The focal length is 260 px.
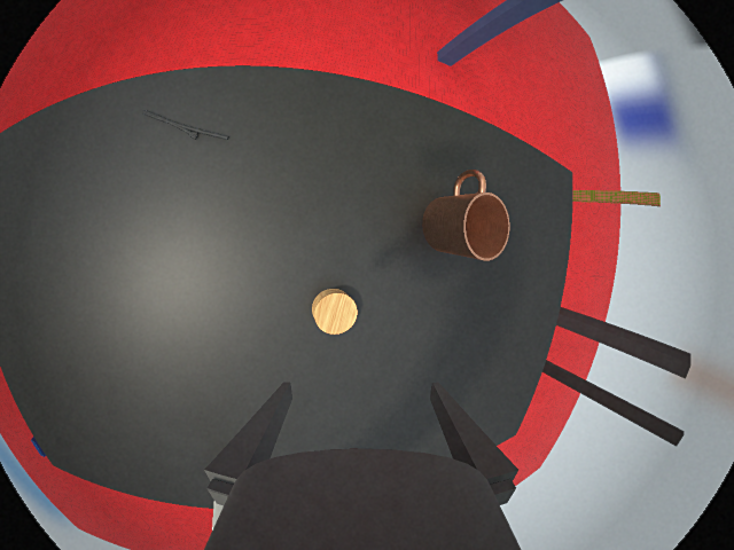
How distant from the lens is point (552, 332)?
1.864 feet

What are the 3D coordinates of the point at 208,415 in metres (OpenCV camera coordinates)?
(-0.248, 0.219, 0.304)

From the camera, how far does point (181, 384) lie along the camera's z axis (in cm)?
28.4

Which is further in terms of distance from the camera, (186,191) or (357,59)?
(357,59)

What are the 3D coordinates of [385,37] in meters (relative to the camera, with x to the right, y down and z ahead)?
(0.114, -1.428, 1.064)

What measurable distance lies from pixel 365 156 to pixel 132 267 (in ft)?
1.145

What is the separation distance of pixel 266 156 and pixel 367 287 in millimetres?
219

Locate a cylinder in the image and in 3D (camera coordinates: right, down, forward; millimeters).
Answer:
(334, 311), at (-41, 45, 318)

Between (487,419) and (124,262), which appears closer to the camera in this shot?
(124,262)

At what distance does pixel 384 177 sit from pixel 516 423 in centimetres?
80.0

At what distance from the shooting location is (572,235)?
1.985m

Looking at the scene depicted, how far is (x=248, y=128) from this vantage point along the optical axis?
260 millimetres

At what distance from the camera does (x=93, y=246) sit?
0.206m

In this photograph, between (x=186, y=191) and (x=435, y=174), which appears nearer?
(x=186, y=191)

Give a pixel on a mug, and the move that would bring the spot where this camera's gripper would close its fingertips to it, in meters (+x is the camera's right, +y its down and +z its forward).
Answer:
(479, 221), offset (0.174, -0.147, 0.223)

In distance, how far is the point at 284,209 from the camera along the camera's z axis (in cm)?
29.7

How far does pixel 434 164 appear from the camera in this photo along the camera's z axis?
35.3 centimetres

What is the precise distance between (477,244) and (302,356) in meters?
0.302

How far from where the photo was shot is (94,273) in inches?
8.33
